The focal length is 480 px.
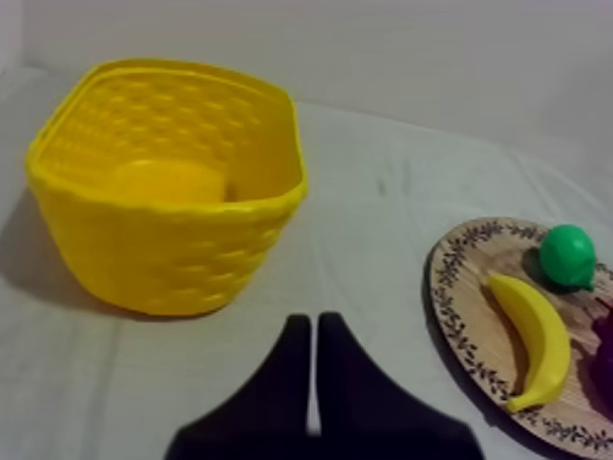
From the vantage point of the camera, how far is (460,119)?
73.5 cm

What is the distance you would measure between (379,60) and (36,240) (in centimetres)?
53.2

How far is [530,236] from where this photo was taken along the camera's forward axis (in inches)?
20.94

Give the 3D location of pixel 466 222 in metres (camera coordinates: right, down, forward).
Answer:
(0.189, -0.010, 0.539)

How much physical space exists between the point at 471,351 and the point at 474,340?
15 mm

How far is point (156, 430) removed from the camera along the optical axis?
10.48 inches

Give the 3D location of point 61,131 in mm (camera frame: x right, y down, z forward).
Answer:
(-190, -77, 328)

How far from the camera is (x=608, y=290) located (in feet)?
1.598

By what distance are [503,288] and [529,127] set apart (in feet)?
1.485

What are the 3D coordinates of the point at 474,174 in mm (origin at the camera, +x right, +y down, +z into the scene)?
(239, -80, 643)

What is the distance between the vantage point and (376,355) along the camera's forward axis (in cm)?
35.6

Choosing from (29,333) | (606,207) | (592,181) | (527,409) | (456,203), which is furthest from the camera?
(592,181)

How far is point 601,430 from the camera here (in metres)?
0.322

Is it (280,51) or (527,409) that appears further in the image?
(280,51)

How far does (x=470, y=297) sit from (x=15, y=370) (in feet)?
1.266

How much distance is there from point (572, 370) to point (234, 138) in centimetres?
40.3

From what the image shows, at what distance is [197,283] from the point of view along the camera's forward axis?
30.8cm

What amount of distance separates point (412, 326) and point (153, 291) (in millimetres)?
214

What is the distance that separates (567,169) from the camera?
76.8cm

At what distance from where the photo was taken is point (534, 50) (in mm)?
666

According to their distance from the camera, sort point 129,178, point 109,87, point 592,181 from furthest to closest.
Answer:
1. point 592,181
2. point 129,178
3. point 109,87

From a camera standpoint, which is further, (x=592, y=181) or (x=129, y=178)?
(x=592, y=181)

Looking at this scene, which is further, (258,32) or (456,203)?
(258,32)
